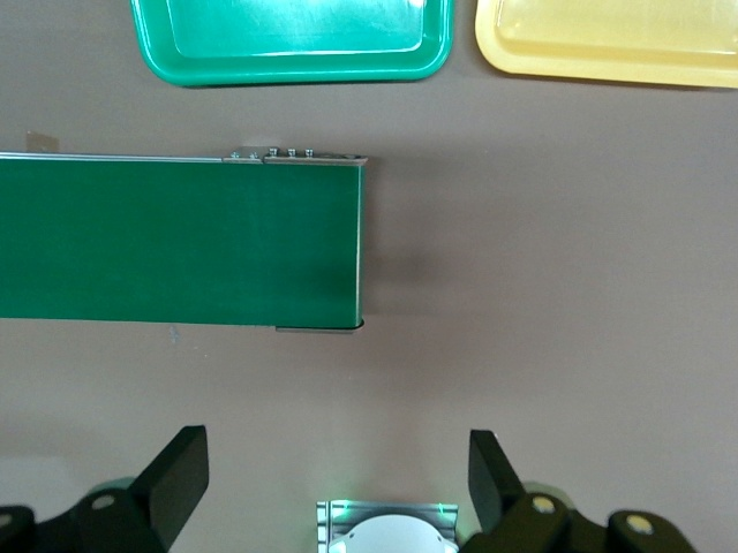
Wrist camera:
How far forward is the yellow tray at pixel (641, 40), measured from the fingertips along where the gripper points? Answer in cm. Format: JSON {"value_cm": 23.6}
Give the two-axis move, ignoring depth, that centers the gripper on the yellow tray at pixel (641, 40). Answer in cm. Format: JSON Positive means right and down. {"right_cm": 24.1, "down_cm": -23.5}
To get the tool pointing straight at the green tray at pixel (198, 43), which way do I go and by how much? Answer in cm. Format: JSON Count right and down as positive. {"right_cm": -13.5, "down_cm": -23.4}
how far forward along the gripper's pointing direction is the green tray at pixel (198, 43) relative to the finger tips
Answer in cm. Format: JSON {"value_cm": 24.4}
